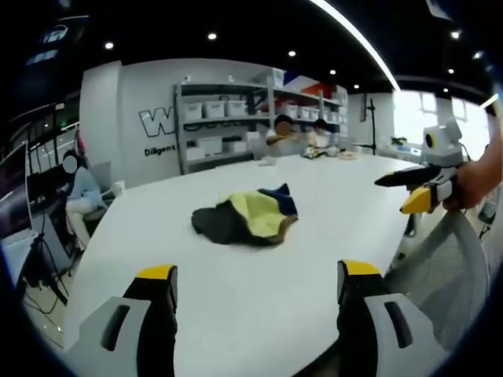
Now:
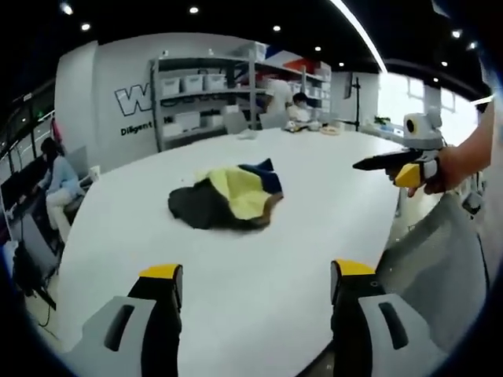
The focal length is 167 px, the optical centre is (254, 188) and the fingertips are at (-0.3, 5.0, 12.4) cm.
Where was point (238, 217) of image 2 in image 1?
[255, 234]
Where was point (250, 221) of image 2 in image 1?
[266, 239]
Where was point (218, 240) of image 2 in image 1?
[236, 254]
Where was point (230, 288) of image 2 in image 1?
[244, 295]
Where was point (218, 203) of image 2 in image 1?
[237, 222]
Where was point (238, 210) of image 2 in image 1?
[256, 229]
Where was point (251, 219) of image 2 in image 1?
[267, 237]
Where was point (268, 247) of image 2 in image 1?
[282, 262]
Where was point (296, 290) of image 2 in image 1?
[305, 299]
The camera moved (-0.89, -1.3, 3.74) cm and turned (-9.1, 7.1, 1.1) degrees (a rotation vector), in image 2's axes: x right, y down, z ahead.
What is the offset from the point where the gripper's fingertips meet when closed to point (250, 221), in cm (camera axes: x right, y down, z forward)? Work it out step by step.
In image 1: (266, 239)
Lens distortion: too large to triangulate
Depth ≈ 34.2 cm
Right of the camera ≈ -0.9 cm
Down from the camera ≈ 7.0 cm
From the fingertips = (right, down, depth) − fingertips = (-0.9, 7.0, 34.2) − (-0.3, 5.0, 12.4) = (-0.6, 2.0, 21.8) cm
Between the fingers? no
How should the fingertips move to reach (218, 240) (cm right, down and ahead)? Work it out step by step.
In image 1: (236, 254)
Lens distortion: too large to triangulate
Depth ≈ 30.4 cm
Right of the camera ≈ -7.0 cm
Down from the camera ≈ 10.1 cm
From the fingertips = (right, down, depth) − fingertips = (-7.0, 10.1, 30.4) − (-0.3, 5.0, 12.4) = (-6.7, 5.1, 18.0) cm
Between the fingers? no
